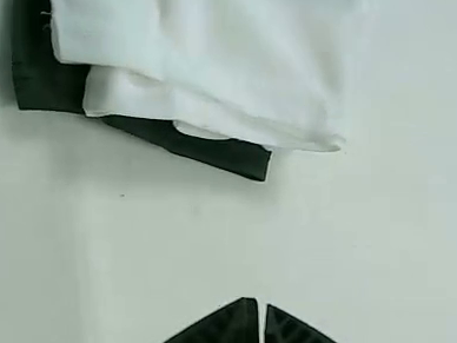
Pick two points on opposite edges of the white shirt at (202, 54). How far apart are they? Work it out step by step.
Real span ≈ 12.6 cm
Edges: (54, 54), (340, 54)
Apparent span = 340 - 54 = 286 px
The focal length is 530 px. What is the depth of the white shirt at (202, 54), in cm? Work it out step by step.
Depth = focal length · real span / apparent span = 530 · 12.6 / 286 = 23.3 cm
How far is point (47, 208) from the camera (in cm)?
23.9
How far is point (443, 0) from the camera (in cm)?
33.3
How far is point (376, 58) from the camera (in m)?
0.312
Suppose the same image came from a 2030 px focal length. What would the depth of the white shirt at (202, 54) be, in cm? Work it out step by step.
Depth = focal length · real span / apparent span = 2030 · 12.6 / 286 = 89.4 cm
